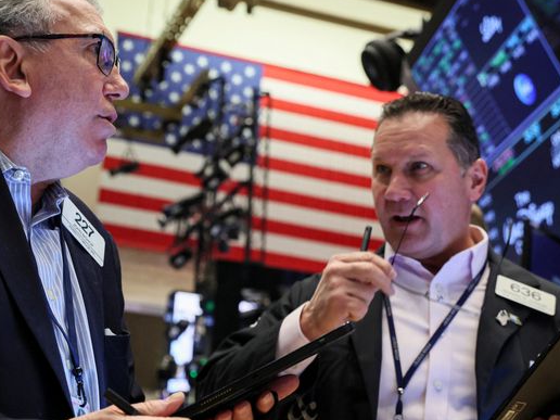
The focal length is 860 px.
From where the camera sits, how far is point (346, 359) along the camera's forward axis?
2.40 m

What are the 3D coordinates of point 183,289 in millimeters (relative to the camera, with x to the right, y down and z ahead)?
(-1354, 1117, 12092)

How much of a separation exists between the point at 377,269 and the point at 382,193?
2.12 ft

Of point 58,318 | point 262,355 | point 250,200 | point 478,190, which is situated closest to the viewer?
point 58,318

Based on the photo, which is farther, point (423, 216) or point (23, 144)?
point (423, 216)

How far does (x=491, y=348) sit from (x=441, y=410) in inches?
8.7

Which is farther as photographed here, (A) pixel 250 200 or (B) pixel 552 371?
(A) pixel 250 200

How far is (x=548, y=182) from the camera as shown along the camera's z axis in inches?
177

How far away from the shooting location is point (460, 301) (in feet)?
8.22

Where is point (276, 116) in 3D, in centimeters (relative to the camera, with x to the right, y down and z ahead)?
(-5, -129, 1191)

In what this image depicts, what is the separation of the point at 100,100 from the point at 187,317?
6.50 m

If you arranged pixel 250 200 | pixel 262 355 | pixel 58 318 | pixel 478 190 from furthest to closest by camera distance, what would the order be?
pixel 250 200
pixel 478 190
pixel 262 355
pixel 58 318

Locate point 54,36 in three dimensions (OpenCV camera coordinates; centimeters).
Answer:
(-53, -41, 201)

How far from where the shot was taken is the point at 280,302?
2.61 m

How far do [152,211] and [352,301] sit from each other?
9.60 metres

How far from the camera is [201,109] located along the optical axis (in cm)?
1255

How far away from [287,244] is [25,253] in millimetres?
10036

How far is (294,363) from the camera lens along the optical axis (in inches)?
65.0

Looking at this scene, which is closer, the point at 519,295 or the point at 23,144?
the point at 23,144

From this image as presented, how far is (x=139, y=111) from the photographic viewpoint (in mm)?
11930

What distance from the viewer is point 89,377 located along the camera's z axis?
1.83 m

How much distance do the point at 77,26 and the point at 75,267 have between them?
0.58 m

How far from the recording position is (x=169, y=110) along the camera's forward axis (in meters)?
11.9
